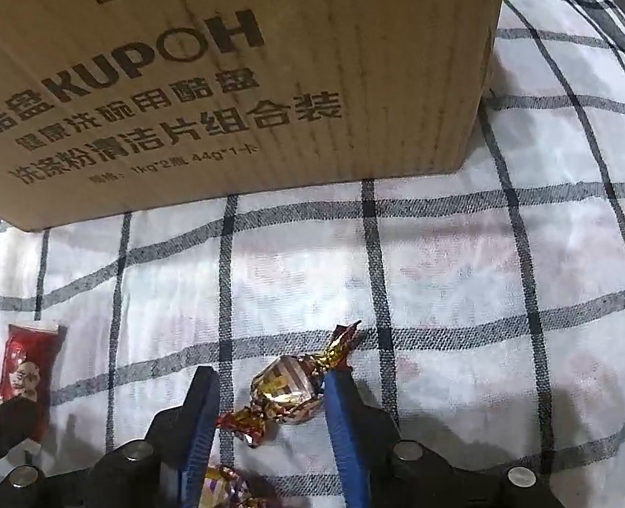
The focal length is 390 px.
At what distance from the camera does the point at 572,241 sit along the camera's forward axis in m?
0.137

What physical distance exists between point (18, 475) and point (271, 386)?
0.085 metres

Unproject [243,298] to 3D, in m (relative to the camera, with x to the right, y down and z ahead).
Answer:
(-0.027, 0.017, 0.152)

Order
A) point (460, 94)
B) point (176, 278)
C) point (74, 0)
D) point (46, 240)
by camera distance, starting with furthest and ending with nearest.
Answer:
1. point (46, 240)
2. point (176, 278)
3. point (460, 94)
4. point (74, 0)

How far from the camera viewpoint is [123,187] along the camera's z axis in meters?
0.150

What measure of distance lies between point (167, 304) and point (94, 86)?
0.095 meters

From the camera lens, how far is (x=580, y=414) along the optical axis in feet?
0.373

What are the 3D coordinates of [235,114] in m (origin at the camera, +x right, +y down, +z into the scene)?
(-0.023, -0.043, 0.113)

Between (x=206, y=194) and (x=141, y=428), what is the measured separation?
0.104 m

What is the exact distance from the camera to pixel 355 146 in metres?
0.135

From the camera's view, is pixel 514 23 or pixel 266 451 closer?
pixel 266 451

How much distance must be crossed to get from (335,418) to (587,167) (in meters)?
0.156

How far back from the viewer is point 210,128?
0.119 m

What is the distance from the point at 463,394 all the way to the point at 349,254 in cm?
6.8

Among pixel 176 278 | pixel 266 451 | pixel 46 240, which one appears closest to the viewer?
pixel 266 451

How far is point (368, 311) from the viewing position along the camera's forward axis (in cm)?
14.3

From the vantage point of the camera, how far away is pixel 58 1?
0.061m

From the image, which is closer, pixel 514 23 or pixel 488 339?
pixel 488 339

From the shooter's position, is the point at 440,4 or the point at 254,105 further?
the point at 254,105

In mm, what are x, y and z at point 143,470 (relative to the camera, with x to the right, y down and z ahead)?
(-33, 43, 64)

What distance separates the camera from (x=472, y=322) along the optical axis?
0.442 feet

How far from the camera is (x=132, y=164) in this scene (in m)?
0.133

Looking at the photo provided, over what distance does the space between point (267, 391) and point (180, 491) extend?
0.206ft
